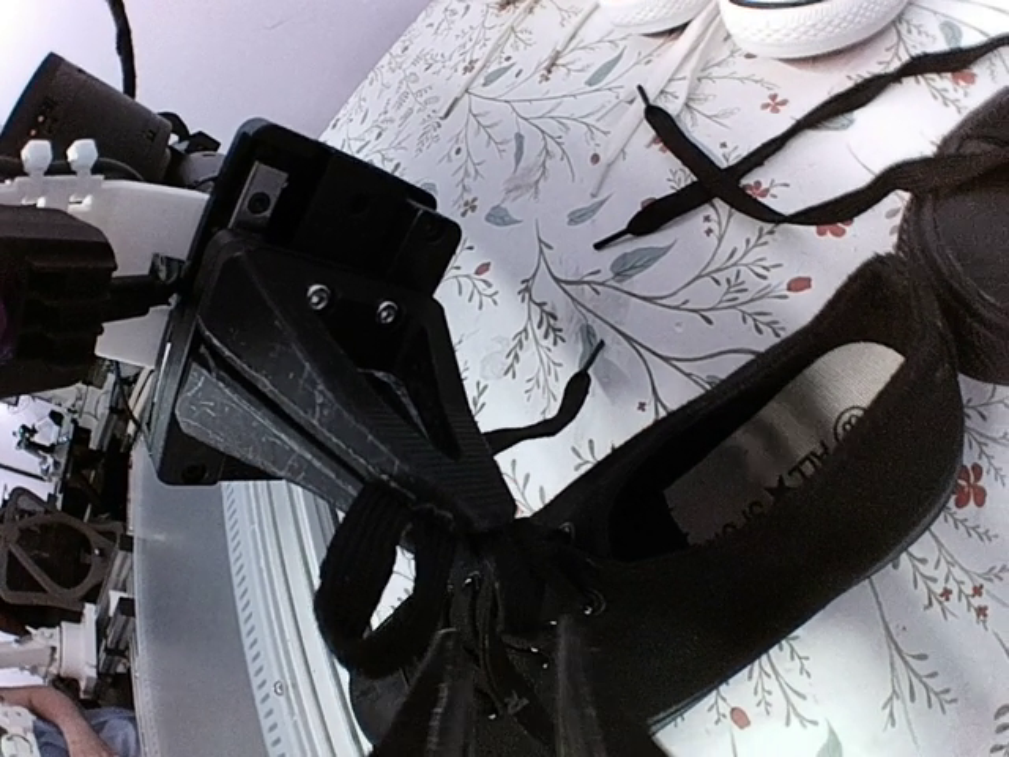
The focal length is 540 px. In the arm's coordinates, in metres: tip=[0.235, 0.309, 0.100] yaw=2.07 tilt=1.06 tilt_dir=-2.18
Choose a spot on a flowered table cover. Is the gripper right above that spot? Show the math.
Flowered table cover: at (899, 671)
Where the gripper would land: (514, 650)
Gap right in the image ≈ 0.066 m
Gap up in the image ≈ -0.025 m
Image right, in the arm's axes = (cos(yaw), sin(yaw)) = (cos(2.07), sin(2.07)) = (-0.479, 0.878)
Image up, in the arm's axes = (-sin(yaw), cos(yaw)) = (-0.878, -0.479)
Move = gap right × image right + gap up × image up = 0.066 × (-0.479, 0.878) + (-0.025) × (-0.878, -0.479) = (-0.010, 0.070) m
Target = tip + move = (0.235, 0.309) + (-0.010, 0.070) = (0.225, 0.379) m
Distance to move = √((-0.010)² + 0.070²) = 0.071 m
Lined up (within 0.02 m)? 0.071 ≥ 0.02, so no
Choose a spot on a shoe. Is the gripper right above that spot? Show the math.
Shoe: at (765, 27)
Where the gripper would land: (514, 650)
Gap right in the image ≈ 0.093 m
Gap up in the image ≈ 0.202 m
Image right, in the arm's axes = (cos(yaw), sin(yaw)) = (cos(2.07), sin(2.07)) = (-0.479, 0.878)
Image up, in the arm's axes = (-sin(yaw), cos(yaw)) = (-0.878, -0.479)
Move = gap right × image right + gap up × image up = 0.093 × (-0.479, 0.878) + 0.202 × (-0.878, -0.479) = (-0.222, -0.015) m
Target = tip + move = (0.235, 0.309) + (-0.222, -0.015) = (0.013, 0.294) m
Distance to move = √((-0.222)² + (-0.015)²) = 0.223 m
Lined up (within 0.02 m)? 0.223 ≥ 0.02, so no
